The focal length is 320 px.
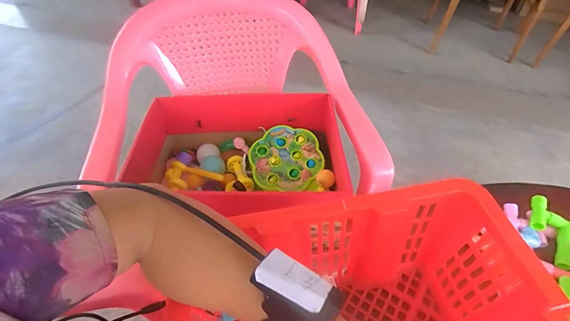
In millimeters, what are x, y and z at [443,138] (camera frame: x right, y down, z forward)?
(741, -101, 1481)

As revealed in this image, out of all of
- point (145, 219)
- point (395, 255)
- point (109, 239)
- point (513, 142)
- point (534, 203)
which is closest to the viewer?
point (109, 239)

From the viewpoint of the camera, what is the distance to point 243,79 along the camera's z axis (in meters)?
0.773

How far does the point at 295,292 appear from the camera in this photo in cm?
23.4

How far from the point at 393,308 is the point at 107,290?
1.224 feet

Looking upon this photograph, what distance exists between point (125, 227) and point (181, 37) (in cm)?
53.0

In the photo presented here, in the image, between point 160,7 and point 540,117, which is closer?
point 160,7

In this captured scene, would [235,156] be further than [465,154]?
No

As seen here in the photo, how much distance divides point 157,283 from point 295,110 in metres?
0.530

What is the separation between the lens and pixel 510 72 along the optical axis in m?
1.741

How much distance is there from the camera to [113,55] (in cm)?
64.0

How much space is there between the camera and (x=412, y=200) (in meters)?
0.353

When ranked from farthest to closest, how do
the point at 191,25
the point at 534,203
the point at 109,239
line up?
1. the point at 191,25
2. the point at 534,203
3. the point at 109,239

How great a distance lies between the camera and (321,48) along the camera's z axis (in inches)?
28.38

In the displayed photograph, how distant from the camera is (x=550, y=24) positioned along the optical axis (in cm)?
163.4

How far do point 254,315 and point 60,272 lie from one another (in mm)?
147

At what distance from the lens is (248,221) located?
13.71 inches

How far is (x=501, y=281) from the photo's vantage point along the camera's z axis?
1.084 feet

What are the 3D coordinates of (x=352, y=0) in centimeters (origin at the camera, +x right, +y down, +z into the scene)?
(45.9, -108.6, 215.0)

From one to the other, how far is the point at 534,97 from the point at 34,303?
80.73 inches

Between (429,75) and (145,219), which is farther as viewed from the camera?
(429,75)

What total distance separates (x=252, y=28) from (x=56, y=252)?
24.38 inches

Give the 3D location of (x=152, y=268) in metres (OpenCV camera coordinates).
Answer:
(-0.116, 0.095, 0.279)
